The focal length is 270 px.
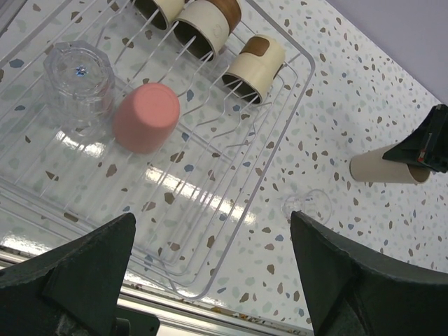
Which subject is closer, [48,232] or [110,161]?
[48,232]

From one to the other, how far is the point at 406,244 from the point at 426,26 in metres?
0.52

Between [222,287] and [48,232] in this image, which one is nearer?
[48,232]

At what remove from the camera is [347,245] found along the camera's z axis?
93 millimetres

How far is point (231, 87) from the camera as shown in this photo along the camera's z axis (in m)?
0.46

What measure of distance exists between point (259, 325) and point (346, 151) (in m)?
0.40

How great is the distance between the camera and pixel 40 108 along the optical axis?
362mm

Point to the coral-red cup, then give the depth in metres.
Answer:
(146, 117), 0.292 metres

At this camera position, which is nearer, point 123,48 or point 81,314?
point 81,314

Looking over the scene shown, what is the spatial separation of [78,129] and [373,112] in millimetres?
645

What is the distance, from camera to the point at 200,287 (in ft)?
1.41

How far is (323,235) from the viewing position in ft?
0.34

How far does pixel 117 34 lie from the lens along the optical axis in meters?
0.42

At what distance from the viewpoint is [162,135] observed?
0.32 metres

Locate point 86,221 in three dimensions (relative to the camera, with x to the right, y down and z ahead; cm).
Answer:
(-19.4, 7.0, 37.0)

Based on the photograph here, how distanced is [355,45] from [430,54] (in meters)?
0.20

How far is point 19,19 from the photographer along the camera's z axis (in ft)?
1.20

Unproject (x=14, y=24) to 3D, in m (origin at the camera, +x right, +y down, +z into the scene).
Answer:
(-0.285, -0.194, 0.361)

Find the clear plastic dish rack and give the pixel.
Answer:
(196,210)
